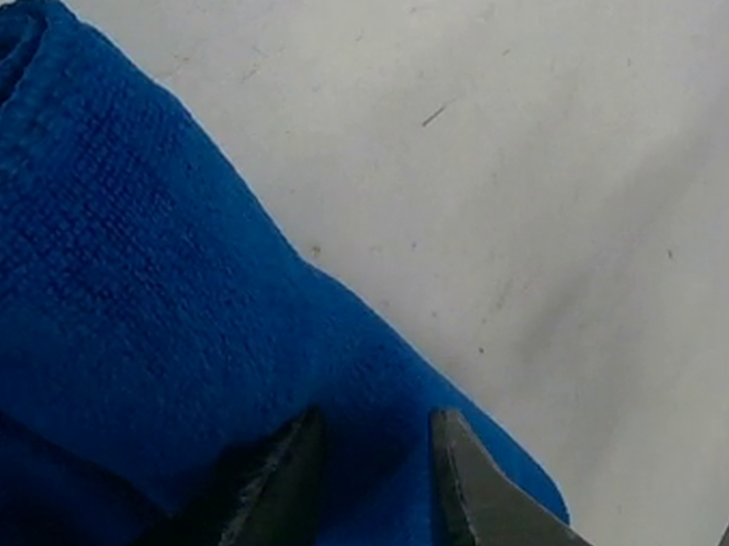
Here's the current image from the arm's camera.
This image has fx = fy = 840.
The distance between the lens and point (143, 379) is 11.3 centimetres.
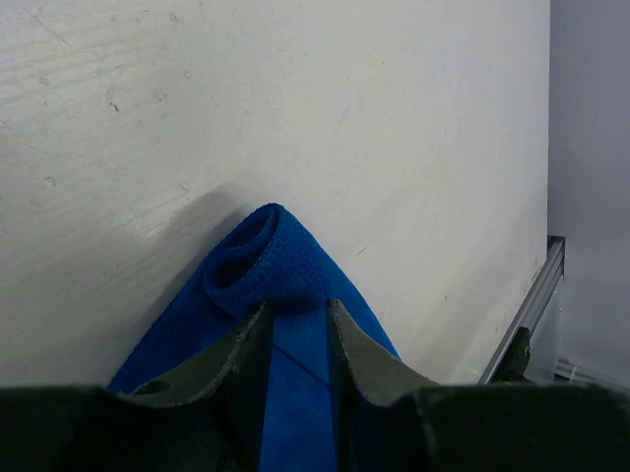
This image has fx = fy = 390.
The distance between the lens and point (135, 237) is 14.1 centimetres.
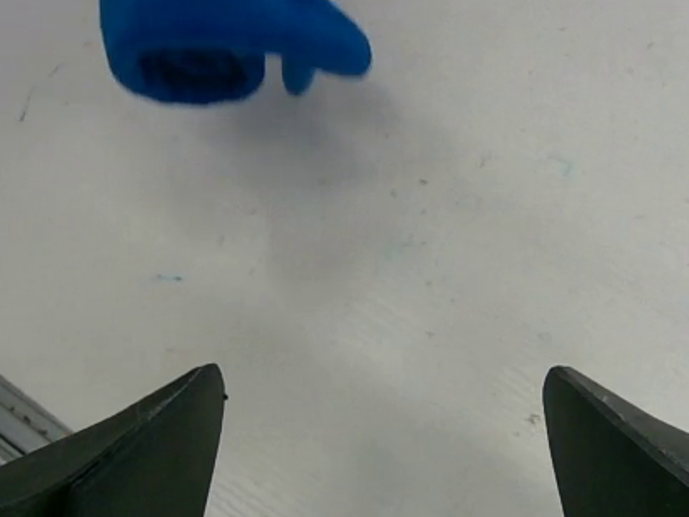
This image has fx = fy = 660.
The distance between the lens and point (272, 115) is 35.2 centimetres.
